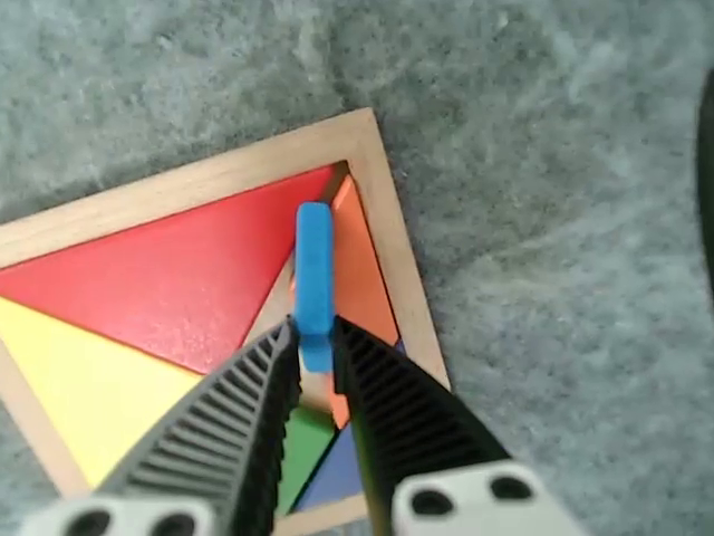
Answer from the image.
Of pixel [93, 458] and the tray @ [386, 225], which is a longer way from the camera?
pixel [93, 458]

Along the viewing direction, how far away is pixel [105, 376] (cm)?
14.7cm

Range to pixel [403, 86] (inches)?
4.7in

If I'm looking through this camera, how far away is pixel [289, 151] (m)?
0.124m

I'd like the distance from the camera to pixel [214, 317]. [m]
0.140m

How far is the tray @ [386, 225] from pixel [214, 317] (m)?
0.054m

